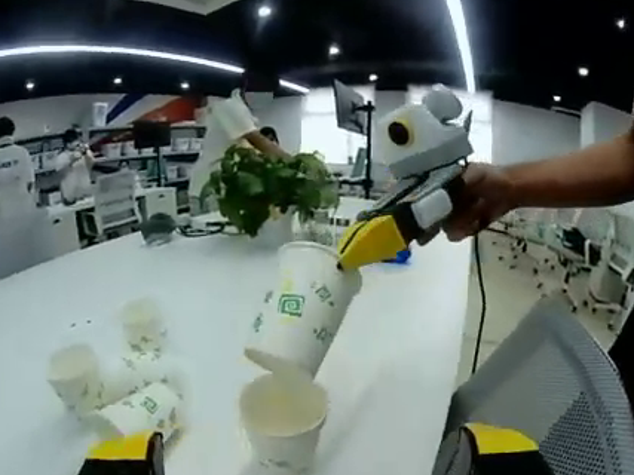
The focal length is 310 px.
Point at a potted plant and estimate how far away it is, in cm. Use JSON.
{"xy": [260, 189], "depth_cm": 78.1}
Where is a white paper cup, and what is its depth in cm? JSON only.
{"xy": [282, 411], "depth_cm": 24.9}
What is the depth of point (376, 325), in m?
0.533
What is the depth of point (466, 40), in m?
2.345
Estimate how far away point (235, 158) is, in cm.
89.5
